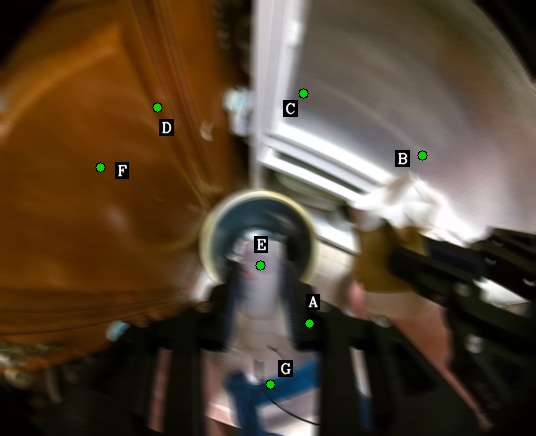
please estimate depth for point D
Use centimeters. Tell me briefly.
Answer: It's 14.0 centimeters away.
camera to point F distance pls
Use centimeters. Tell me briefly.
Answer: Depth: 11.2 centimeters.
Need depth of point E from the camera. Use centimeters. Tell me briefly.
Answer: Looks like 9.5 centimeters.
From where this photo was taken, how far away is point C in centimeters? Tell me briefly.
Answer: I'd estimate 18.4 centimeters.
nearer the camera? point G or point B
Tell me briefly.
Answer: Point B is in front.
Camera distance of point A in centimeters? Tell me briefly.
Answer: Its depth is about 6.4 centimeters.
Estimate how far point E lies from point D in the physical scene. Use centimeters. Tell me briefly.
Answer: Estimated: 14.8 centimeters.
